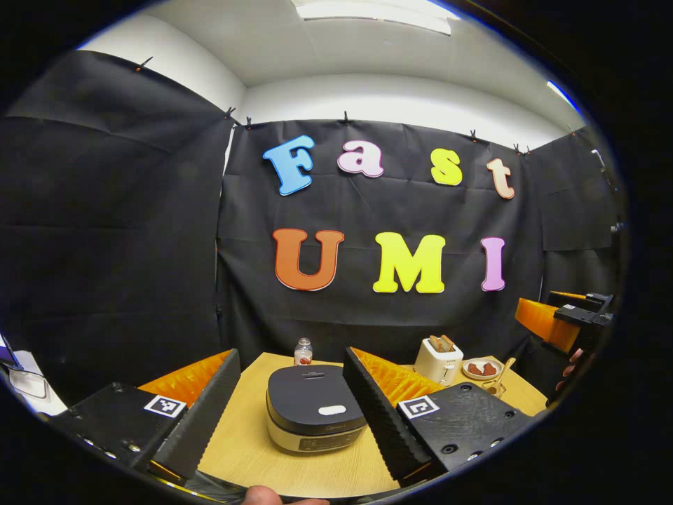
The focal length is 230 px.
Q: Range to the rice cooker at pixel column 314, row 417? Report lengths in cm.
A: ~26.7 centimetres.
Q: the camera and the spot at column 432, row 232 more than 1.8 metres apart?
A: No.
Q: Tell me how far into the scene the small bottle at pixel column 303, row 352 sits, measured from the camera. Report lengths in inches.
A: ~25.9 inches.
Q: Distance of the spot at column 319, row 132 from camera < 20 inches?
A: No.
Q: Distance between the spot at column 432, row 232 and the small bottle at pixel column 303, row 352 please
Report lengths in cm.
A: ~80.2 centimetres.
